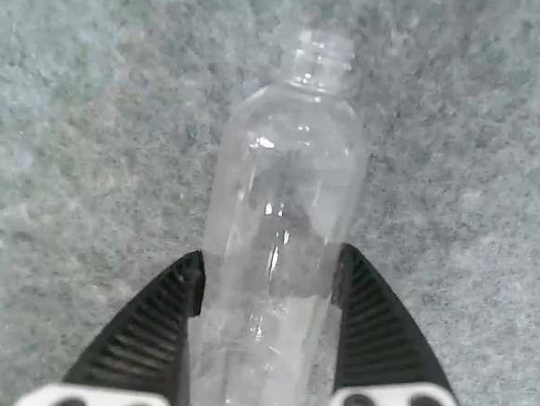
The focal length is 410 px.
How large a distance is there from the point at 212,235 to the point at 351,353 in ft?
0.214

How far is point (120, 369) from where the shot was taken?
85mm

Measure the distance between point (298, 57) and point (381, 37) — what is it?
28mm

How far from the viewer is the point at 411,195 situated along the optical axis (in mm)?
147

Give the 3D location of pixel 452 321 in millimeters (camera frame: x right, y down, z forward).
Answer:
(73, 47, 165)

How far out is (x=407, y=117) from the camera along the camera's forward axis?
0.455 feet

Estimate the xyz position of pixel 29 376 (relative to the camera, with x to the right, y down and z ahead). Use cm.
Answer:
(-8.9, 6.4, 15.6)

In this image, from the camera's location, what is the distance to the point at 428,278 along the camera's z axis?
0.158 metres

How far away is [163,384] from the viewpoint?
8.3cm

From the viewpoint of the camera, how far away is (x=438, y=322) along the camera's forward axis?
16.4 cm

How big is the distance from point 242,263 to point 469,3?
111mm

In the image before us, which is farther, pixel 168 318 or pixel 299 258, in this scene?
pixel 299 258

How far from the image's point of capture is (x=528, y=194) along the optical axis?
0.496ft

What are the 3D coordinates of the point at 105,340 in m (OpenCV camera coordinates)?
(-0.035, 0.030, 0.092)

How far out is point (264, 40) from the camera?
0.128m

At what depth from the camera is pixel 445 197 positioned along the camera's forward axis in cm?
14.9

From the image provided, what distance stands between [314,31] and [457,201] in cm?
7.8

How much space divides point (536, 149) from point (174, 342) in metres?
0.137

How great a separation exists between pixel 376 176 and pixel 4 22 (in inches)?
4.89

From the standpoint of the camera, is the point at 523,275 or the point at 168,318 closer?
the point at 168,318
